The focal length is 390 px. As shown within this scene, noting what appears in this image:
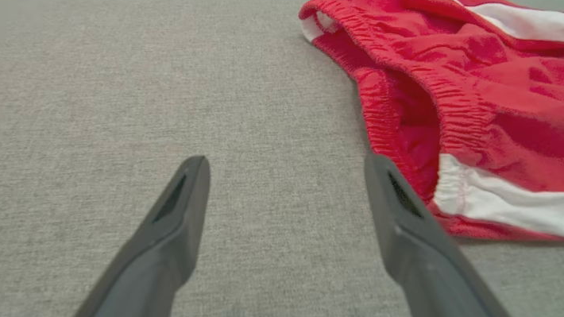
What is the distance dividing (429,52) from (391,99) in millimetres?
36

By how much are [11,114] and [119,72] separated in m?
0.07

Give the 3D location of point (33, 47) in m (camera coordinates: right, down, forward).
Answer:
(-0.180, -0.081, 0.280)

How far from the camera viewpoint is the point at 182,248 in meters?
0.08

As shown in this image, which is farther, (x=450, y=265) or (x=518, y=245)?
(x=518, y=245)

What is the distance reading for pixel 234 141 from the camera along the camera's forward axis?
8.21 inches

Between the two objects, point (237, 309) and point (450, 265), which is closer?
point (450, 265)

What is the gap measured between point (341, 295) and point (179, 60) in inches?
7.37

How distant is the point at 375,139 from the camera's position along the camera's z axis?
19.6cm

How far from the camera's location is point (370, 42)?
22.3cm

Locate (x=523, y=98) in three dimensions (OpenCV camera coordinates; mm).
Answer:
(105, -26, 162)

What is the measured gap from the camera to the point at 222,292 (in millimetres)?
156

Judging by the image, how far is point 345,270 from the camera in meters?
0.16

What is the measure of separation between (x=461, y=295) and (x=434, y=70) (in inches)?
5.48

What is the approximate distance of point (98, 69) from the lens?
0.26m

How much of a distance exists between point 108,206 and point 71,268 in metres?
0.03

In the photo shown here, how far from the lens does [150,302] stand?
0.232 feet

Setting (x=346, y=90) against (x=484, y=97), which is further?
(x=346, y=90)

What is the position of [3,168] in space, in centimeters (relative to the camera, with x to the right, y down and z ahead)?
(-13.8, 0.5, 19.4)

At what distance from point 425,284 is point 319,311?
92 millimetres

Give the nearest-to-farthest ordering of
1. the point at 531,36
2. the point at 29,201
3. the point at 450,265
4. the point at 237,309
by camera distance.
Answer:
the point at 450,265 < the point at 237,309 < the point at 29,201 < the point at 531,36

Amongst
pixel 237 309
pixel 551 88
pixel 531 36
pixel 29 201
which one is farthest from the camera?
pixel 531 36

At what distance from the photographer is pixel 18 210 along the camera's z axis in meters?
0.18
